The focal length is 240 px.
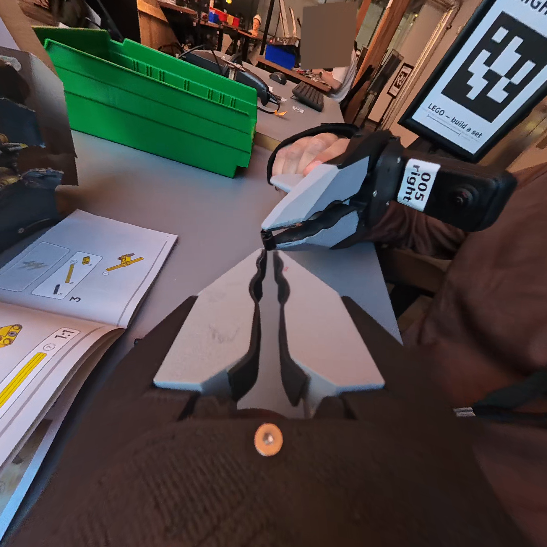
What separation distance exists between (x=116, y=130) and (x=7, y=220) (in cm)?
24.0

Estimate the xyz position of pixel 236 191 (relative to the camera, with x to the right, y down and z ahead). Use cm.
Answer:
(-6.1, -13.1, 37.8)

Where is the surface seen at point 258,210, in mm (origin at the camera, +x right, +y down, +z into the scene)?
(-24, -96, 361)

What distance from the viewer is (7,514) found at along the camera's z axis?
0.103m

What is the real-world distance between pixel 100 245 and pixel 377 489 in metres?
0.264

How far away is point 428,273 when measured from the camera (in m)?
0.457

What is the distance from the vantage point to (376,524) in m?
0.040

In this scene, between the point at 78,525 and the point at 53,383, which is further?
the point at 53,383

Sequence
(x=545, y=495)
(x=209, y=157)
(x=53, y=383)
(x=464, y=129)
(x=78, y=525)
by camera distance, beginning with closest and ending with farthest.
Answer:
(x=78, y=525) < (x=53, y=383) < (x=545, y=495) < (x=209, y=157) < (x=464, y=129)

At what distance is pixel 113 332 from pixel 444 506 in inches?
6.99

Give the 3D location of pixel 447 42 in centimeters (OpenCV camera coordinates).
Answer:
(297.2, -398.0, 412.3)

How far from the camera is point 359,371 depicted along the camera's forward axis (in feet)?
0.223

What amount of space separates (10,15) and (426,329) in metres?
0.597

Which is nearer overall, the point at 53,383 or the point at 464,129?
the point at 53,383

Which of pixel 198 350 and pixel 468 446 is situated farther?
pixel 198 350

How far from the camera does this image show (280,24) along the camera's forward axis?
448.2 cm

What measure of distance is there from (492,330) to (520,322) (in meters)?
0.026

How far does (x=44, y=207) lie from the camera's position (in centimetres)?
20.5

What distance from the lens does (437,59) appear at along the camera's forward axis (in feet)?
13.685

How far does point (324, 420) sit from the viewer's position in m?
0.053

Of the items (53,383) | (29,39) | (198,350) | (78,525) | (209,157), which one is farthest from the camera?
(209,157)

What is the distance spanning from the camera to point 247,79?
0.697m
